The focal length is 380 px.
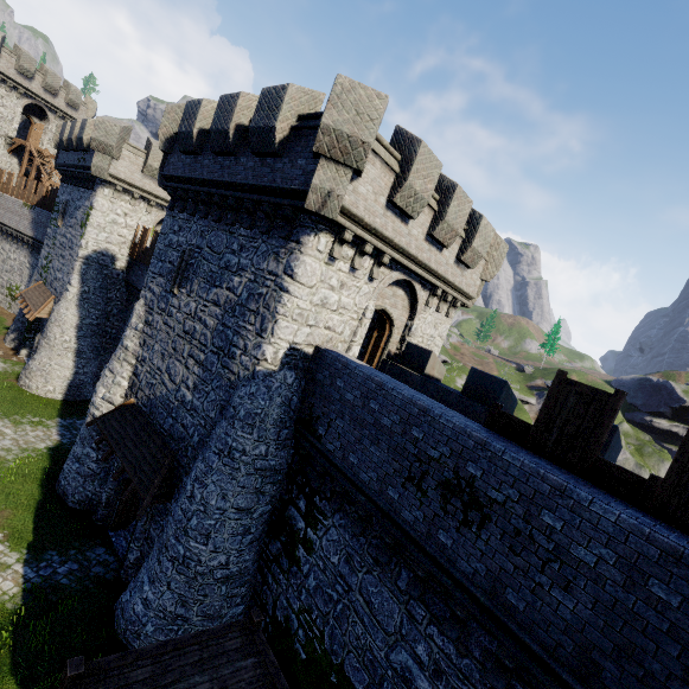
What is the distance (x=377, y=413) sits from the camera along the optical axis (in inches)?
368

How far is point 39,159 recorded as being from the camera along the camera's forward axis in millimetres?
37593

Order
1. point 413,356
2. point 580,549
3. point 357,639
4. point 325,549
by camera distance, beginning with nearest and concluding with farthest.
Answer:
point 580,549 → point 357,639 → point 325,549 → point 413,356

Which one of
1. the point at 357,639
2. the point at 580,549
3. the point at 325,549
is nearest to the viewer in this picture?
the point at 580,549

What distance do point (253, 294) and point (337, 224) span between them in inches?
132

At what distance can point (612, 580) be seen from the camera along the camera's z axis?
210 inches

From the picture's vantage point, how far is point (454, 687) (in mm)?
7057

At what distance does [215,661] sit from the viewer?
8.37 metres

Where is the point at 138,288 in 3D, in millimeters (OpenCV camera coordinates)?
(-12914, -3478, 23949)

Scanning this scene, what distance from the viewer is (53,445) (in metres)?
19.6

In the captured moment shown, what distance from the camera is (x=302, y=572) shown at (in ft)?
35.5

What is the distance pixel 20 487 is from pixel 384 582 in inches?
641

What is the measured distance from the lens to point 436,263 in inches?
565

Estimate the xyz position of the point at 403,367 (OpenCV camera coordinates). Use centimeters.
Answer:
(227, 87, 1447)

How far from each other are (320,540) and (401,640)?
3256 millimetres

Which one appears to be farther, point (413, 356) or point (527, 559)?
point (413, 356)

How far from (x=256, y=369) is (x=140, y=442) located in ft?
20.4

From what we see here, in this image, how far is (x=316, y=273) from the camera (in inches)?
430

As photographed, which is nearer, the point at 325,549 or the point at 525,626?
the point at 525,626

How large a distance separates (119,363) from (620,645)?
18.0 meters

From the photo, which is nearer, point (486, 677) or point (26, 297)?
point (486, 677)

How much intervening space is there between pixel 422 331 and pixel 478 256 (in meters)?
3.76

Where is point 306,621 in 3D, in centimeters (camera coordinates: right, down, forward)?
(-104, 762, 1027)
